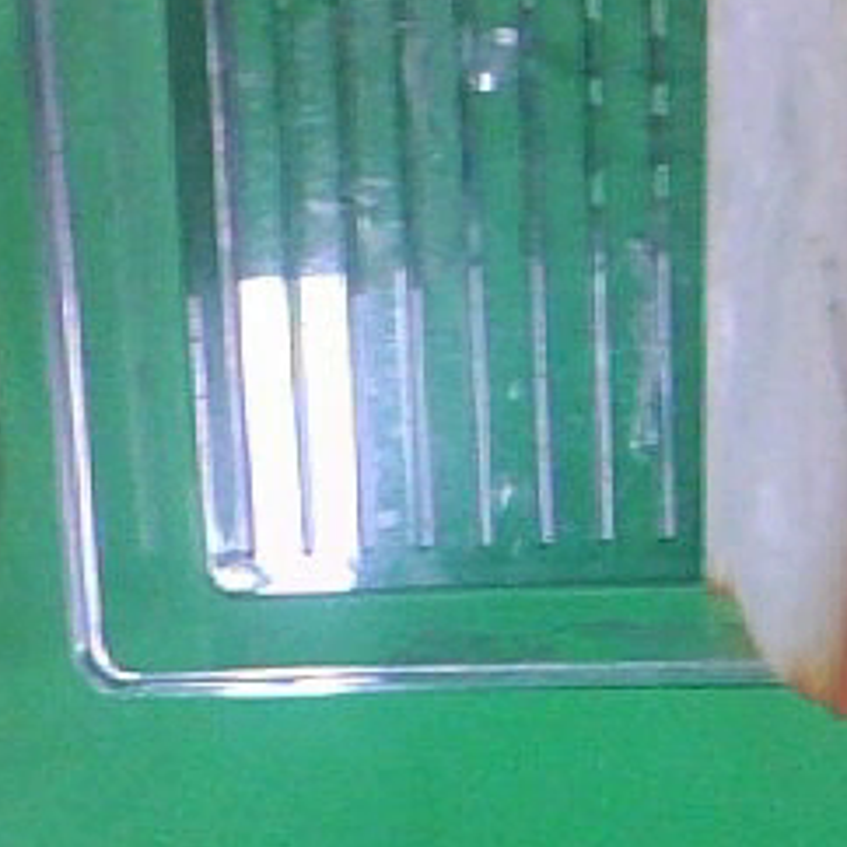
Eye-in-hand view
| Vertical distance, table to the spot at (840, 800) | 0.0 in. |
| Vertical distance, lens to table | 12.3 in. |
